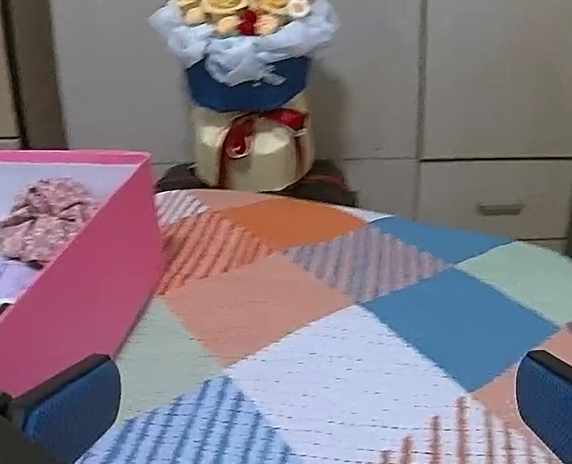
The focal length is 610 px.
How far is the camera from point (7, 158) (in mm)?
520

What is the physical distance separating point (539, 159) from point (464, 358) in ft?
2.875

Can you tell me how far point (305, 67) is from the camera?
0.917m

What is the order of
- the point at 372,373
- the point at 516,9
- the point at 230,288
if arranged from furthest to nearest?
the point at 516,9 > the point at 230,288 > the point at 372,373

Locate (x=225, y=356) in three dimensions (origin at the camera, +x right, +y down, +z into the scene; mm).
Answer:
(-44, 90, 438)

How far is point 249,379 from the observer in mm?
415

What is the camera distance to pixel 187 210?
665mm

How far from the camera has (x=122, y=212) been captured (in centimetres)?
44.2

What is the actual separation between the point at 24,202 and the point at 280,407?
0.827 feet

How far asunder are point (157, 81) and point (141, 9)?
0.142 m

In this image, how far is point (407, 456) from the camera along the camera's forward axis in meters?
0.352

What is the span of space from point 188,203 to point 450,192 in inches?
27.34

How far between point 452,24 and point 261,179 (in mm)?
461

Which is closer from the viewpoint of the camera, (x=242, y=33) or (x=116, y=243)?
(x=116, y=243)

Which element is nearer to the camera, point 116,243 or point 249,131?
point 116,243

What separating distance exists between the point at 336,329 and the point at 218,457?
0.147 metres

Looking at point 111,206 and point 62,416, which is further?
point 111,206

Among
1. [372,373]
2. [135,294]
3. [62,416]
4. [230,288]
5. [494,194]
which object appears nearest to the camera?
[62,416]

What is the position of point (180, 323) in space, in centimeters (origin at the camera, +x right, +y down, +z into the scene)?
(-8.3, 7.2, 47.7)

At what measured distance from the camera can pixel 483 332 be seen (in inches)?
17.94

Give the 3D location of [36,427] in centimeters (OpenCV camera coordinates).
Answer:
(-4.1, 3.2, 9.2)

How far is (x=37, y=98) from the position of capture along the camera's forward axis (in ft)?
4.345

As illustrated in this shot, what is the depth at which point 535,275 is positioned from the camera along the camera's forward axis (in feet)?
1.755
